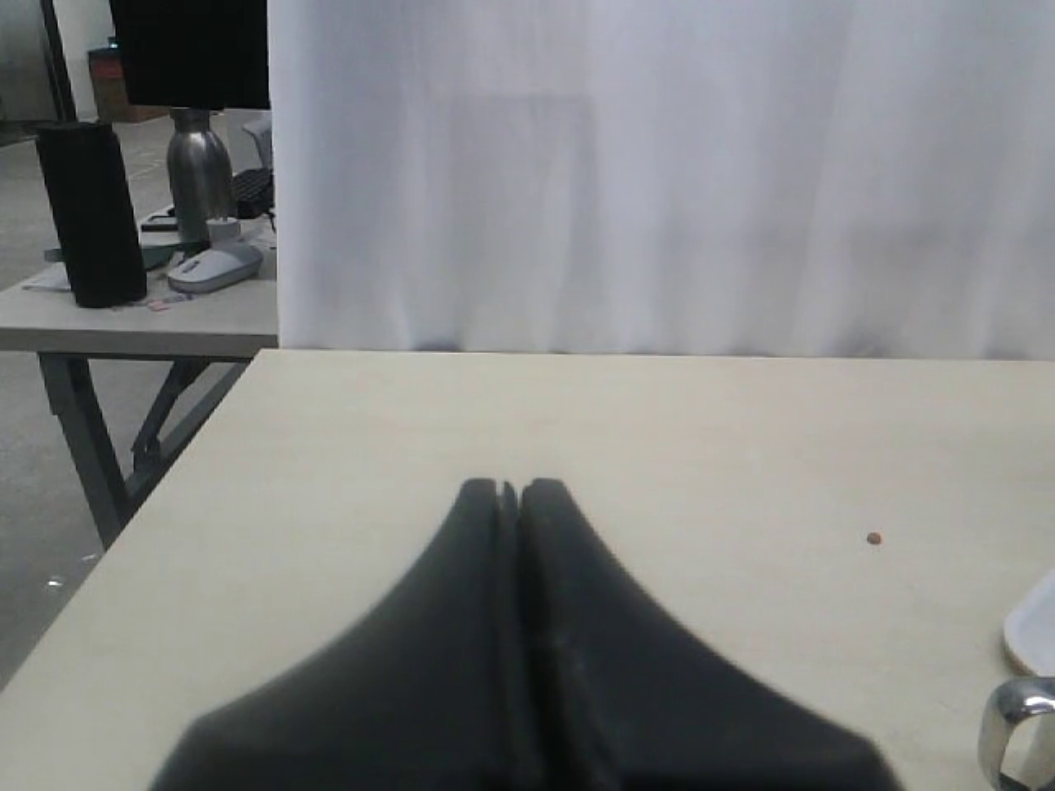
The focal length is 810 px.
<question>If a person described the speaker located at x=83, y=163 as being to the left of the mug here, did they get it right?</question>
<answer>Yes</answer>
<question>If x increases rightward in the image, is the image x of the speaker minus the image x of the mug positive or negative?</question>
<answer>Negative</answer>
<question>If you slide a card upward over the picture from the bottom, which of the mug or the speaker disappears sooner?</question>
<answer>The mug</answer>
